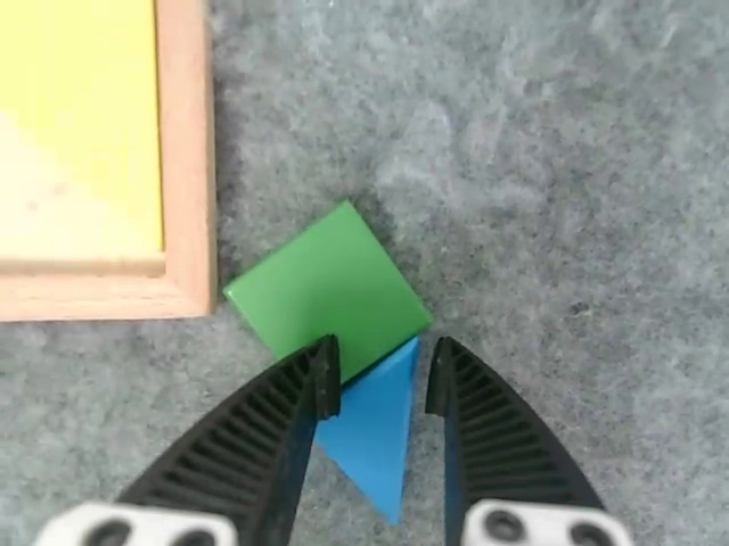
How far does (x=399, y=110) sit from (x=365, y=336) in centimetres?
5.5

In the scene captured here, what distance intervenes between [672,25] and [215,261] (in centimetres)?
12.6

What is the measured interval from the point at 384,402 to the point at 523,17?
9.8 centimetres

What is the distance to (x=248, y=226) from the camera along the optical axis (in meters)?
0.124

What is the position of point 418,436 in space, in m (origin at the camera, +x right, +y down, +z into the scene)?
(0.012, 0.042, 0.133)

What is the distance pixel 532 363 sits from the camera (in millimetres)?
133

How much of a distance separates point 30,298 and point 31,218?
0.059ft

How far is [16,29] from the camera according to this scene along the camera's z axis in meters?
0.107

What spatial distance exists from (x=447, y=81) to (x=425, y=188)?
0.026 m

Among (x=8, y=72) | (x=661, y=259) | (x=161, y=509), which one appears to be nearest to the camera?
(x=161, y=509)

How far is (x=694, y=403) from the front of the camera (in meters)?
0.138

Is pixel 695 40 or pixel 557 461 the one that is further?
pixel 695 40

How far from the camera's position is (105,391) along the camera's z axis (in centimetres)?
12.5

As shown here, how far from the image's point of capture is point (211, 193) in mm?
116

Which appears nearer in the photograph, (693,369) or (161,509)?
(161,509)

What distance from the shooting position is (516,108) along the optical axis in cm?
12.6

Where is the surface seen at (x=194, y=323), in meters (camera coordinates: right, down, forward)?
(-0.044, 0.012, 0.126)

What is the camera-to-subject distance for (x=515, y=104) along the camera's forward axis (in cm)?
12.6

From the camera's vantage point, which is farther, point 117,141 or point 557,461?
point 117,141

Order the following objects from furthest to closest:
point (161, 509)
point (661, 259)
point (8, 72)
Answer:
point (661, 259) > point (8, 72) > point (161, 509)

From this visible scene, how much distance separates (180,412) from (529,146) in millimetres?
109

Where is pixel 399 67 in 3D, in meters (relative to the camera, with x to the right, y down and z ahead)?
(0.006, -0.049, 0.123)

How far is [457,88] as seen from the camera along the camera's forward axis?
12.4 centimetres
